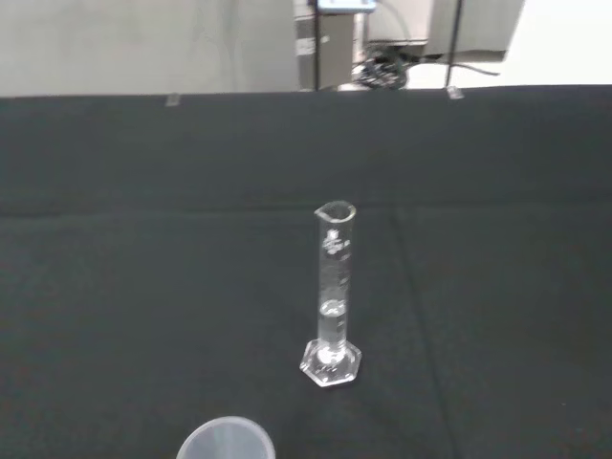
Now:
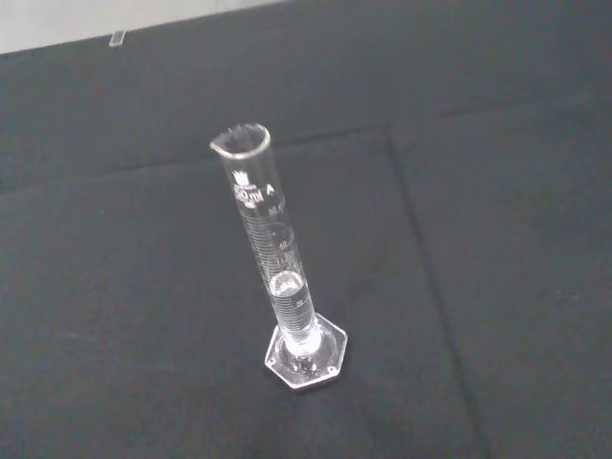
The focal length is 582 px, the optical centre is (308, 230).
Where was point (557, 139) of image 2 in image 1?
[516, 236]
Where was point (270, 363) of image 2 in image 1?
[304, 367]
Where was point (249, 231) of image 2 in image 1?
[321, 269]
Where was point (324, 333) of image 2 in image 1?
[345, 350]
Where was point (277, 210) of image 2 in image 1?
[346, 258]
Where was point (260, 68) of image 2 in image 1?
[293, 144]
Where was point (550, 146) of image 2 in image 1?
[510, 241]
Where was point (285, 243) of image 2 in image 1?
[344, 280]
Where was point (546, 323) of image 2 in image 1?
[499, 363]
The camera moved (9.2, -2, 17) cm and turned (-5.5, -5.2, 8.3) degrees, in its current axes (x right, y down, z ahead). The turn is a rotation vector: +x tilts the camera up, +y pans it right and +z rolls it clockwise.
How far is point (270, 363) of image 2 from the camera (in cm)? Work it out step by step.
Same point in image 1: (304, 367)
Lens distortion: small
Corrected for the turn = (304, 367) rotated by (5.5, 5.2, -8.3) degrees = (372, 305)
Parallax in x = 372 - 270 = 102 px
Pixels from centre = 372 - 308 = 64 px
Depth = (focal length * move right - pixels from centre * move ahead) / parallax = (582 * 9.2 - 64 * 17) / 102 = (5354.4 - 1088) / 102 = 4266.4 / 102 = 41.8 cm
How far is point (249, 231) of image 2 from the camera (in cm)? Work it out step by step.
Same point in image 1: (321, 269)
Lens distortion: small
Corrected for the turn = (321, 269) rotated by (5.5, 5.2, -8.3) degrees = (375, 207)
Parallax in x = 375 - 249 = 126 px
Pixels from centre = 375 - 308 = 67 px
Depth = (focal length * move right - pixels from centre * move ahead) / parallax = (582 * 9.2 - 67 * 17) / 126 = (5354.4 - 1139) / 126 = 4215.4 / 126 = 33.5 cm
